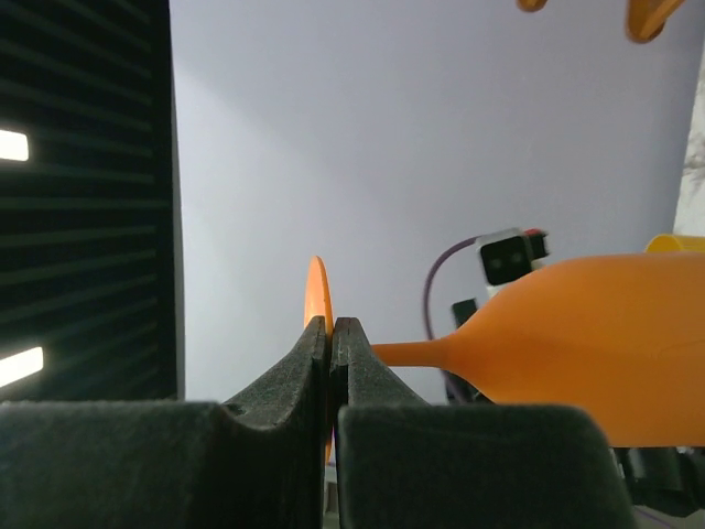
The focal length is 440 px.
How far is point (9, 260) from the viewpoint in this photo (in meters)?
1.619

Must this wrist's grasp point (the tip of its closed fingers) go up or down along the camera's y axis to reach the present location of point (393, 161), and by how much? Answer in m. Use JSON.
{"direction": "up", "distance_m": 0.211}

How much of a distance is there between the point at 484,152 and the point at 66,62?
186.0 cm

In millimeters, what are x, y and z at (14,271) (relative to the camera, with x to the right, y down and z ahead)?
(-1303, 19, 1643)

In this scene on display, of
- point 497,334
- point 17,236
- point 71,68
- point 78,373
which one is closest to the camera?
point 497,334

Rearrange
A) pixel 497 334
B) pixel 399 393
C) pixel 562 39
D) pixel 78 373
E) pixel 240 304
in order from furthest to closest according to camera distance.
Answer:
pixel 78 373
pixel 240 304
pixel 562 39
pixel 497 334
pixel 399 393

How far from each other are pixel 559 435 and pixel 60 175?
7.196 feet

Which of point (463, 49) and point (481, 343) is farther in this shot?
point (463, 49)

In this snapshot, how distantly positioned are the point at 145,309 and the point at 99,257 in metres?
0.449

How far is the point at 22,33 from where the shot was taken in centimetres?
159.9

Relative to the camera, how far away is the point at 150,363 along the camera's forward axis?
2.455m

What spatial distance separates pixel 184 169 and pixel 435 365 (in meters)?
0.823

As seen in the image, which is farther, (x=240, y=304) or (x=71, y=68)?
(x=71, y=68)

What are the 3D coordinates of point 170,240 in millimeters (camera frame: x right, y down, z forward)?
(-1077, -150, 2523)

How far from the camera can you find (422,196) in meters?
0.799

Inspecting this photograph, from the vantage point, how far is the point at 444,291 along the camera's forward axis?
2.704 ft

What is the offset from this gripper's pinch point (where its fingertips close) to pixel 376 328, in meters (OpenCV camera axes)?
(0.049, 0.105, 0.708)

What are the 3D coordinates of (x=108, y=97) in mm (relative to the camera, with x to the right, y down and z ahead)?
(-1145, -786, 1996)

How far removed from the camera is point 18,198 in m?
1.631

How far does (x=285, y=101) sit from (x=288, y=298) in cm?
37.7

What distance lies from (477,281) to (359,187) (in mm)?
282

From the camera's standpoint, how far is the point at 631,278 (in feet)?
0.516

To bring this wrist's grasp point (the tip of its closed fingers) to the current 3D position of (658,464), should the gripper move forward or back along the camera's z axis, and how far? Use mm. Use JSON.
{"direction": "forward", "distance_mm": 307}

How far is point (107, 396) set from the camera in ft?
7.114

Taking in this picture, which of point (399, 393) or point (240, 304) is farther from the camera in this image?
point (240, 304)

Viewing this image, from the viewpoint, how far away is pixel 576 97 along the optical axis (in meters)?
0.729

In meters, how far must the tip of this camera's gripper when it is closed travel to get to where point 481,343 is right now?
0.059
